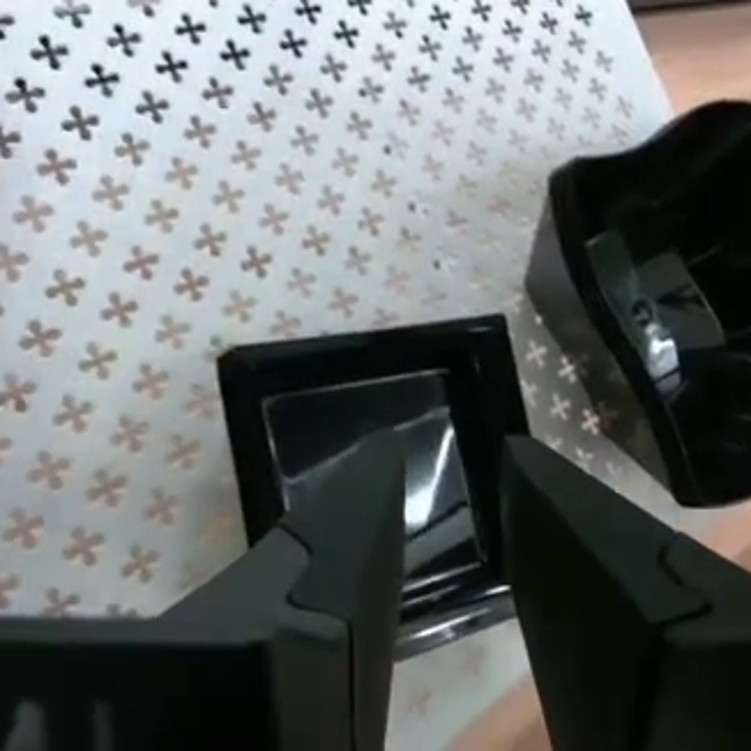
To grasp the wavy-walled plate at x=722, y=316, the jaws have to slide right.
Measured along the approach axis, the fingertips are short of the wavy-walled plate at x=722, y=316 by 4.5 in.
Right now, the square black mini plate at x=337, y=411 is 1.6 in from the gripper tips.
